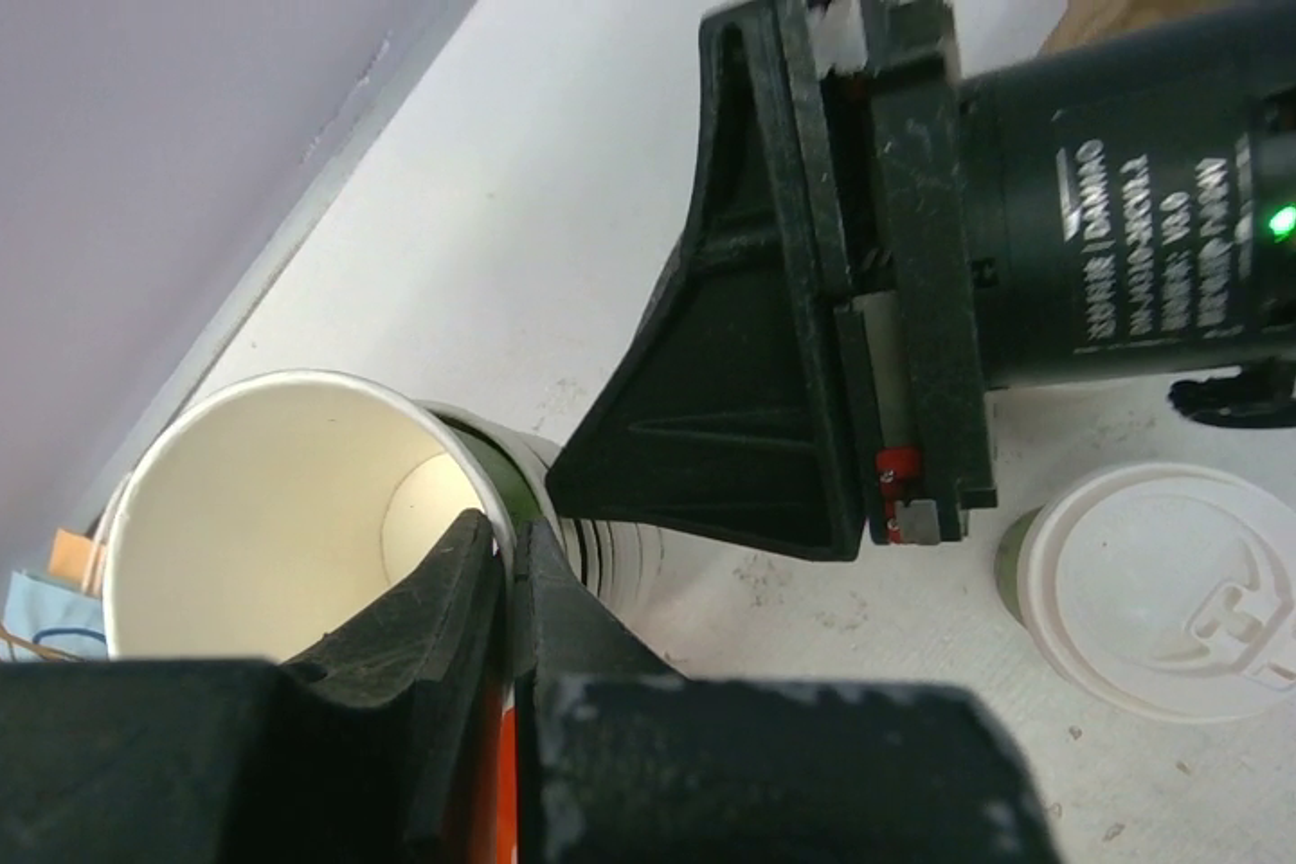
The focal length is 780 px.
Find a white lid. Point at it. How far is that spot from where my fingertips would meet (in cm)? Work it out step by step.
Where the fingertips would meet: pixel (508, 530), depth ≈ 14.9 cm
White lid: pixel (1161, 549), depth ≈ 25.9 cm
Forward = object depth - fingertip depth = 25.9 - 14.9 = 11.0 cm
Right of the fingertips ≈ 21.6 cm
Down from the fingertips ≈ 2.0 cm
Distance = sqrt(forward^2 + right^2 + down^2) = sqrt(11.0^2 + 21.6^2 + 2.0^2) = 24.3 cm
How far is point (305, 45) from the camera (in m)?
0.445
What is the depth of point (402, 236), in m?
0.490
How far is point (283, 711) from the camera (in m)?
0.039
